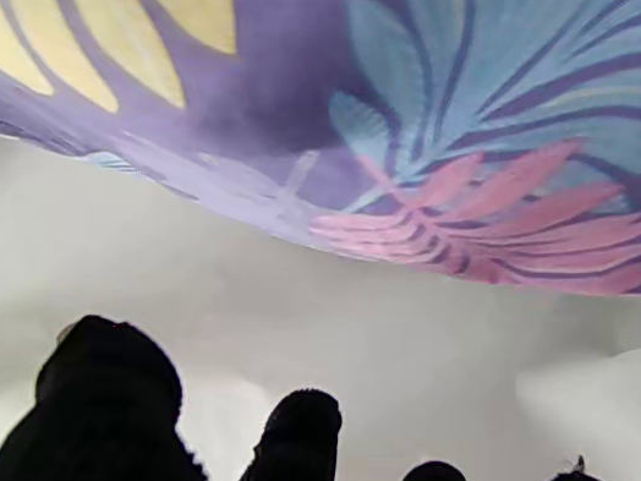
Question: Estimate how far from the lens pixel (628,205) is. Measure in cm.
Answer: 12.5 cm.

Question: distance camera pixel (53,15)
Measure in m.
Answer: Approximately 0.107 m.

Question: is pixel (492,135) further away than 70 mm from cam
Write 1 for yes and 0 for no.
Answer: 1

